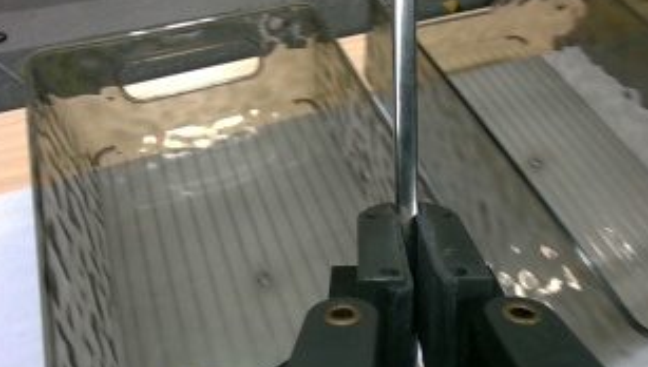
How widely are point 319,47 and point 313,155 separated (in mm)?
67

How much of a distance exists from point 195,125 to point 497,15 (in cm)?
24.5

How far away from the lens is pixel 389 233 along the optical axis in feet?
0.310

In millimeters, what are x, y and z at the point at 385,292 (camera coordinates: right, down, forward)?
(11, 19, 77)

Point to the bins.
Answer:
[195,146]

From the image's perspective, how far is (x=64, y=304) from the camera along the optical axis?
0.174m

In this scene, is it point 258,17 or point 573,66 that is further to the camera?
point 573,66

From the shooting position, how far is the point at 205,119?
0.319 m

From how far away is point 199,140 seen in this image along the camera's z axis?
31.2cm

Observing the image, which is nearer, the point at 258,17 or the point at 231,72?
the point at 258,17

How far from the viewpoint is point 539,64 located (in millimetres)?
363

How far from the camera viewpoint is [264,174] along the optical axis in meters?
0.294

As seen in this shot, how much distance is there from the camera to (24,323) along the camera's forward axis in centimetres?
23.5

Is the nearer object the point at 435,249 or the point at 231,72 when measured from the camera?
the point at 435,249

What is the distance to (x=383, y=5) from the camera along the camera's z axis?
0.955 ft

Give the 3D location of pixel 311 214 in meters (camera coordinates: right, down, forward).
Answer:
(-0.007, 0.019, 0.276)

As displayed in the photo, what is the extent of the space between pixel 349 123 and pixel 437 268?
0.656 ft

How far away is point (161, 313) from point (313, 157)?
0.426ft
